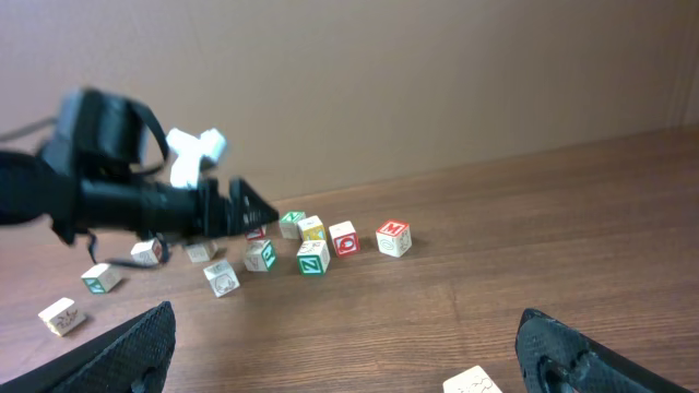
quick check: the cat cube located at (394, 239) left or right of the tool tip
right
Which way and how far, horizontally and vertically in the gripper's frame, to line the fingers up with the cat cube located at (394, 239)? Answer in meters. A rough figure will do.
right: 0.06 meters; down: 0.15 meters
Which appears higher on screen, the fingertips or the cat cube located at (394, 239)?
the cat cube located at (394, 239)
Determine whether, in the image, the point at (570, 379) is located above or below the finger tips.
below
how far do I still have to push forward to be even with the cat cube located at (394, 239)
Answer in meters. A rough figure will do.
0.29 meters
